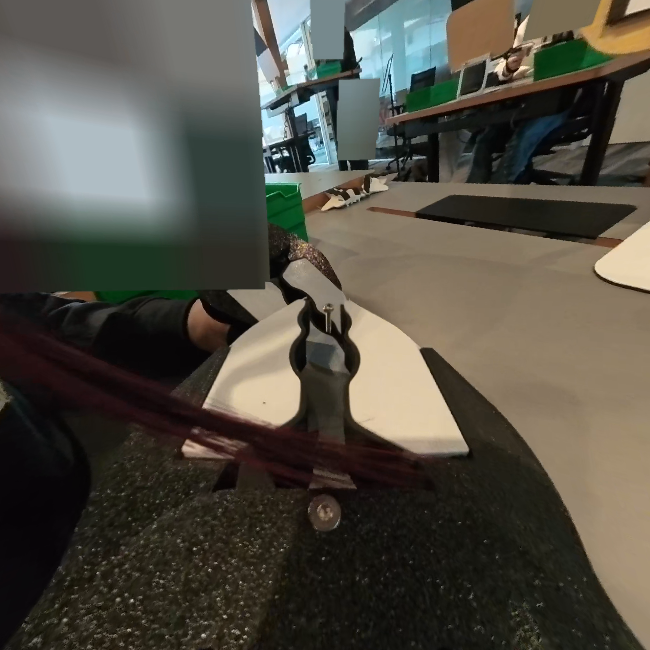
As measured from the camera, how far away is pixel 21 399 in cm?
19.4

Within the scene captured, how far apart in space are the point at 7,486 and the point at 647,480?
32.7 centimetres

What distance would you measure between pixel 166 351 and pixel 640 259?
438 millimetres

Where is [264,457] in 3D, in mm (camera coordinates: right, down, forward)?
(-14, 32, 65)

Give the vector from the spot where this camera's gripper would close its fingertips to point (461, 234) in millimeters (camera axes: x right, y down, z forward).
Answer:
(186, -113, 227)

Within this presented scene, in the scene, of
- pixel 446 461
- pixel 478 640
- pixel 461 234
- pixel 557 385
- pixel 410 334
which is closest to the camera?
pixel 478 640

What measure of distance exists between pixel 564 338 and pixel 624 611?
151mm

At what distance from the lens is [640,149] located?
2.403 metres

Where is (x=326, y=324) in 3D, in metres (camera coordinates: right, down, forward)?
(0.001, 0.000, 0.155)

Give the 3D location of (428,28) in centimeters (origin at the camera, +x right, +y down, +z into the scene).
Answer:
(138.0, -396.8, 365.1)

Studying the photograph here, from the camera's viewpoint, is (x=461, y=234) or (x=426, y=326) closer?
(x=426, y=326)

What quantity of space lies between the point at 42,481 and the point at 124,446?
0.183m

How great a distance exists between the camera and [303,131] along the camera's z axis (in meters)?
4.073

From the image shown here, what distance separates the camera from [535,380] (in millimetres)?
176

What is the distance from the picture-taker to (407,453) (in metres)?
0.062

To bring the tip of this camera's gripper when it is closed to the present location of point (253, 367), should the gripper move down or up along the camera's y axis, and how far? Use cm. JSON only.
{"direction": "down", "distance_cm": 2.3}

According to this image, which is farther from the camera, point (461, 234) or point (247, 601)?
point (461, 234)

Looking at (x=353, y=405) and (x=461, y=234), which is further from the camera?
(x=461, y=234)

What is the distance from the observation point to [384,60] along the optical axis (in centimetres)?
426.9

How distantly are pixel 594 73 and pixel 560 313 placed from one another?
4.932 feet

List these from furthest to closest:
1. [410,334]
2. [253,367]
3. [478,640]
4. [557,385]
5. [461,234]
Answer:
[461,234]
[410,334]
[557,385]
[253,367]
[478,640]

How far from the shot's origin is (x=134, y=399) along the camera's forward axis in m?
0.066

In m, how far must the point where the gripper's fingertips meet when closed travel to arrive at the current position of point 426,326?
0.134

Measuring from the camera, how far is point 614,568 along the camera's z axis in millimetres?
106

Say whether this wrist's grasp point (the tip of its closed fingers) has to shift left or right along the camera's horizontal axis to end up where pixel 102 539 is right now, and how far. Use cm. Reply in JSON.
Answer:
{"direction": "left", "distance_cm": 3.9}

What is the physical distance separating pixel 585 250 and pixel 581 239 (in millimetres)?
34

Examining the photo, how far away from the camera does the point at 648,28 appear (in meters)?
0.200
